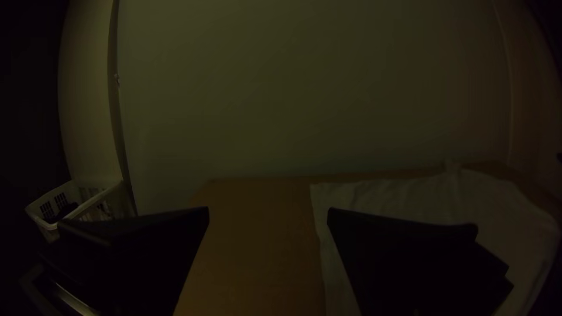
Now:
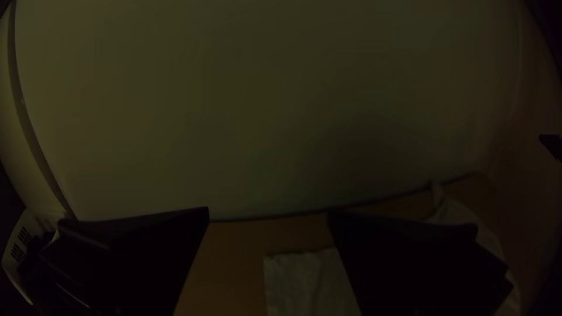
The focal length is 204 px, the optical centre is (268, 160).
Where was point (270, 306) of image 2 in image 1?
[314, 209]
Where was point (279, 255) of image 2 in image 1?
[321, 186]
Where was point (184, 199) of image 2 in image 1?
[248, 149]
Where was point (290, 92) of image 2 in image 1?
[324, 72]
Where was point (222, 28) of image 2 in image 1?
[286, 36]
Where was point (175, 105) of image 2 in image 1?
[256, 75]
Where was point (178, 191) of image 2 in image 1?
[245, 141]
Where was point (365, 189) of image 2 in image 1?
[386, 153]
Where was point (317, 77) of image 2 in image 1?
[339, 64]
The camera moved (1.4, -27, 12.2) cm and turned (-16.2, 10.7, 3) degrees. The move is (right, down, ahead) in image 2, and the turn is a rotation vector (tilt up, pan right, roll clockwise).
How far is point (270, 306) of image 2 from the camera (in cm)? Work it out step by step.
In image 1: (314, 209)
Lens distortion: too large to triangulate
Depth: about 28.0 cm
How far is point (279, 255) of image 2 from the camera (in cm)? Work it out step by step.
In image 1: (321, 186)
Lens distortion: too large to triangulate
Depth: about 37.1 cm
